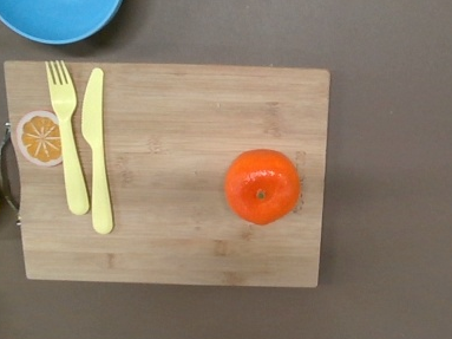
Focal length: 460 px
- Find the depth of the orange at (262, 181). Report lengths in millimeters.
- 428 mm
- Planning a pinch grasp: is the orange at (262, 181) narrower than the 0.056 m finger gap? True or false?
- false
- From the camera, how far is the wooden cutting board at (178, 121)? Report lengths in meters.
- 0.470 m
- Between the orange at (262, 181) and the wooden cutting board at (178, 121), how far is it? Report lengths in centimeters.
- 11.5 cm
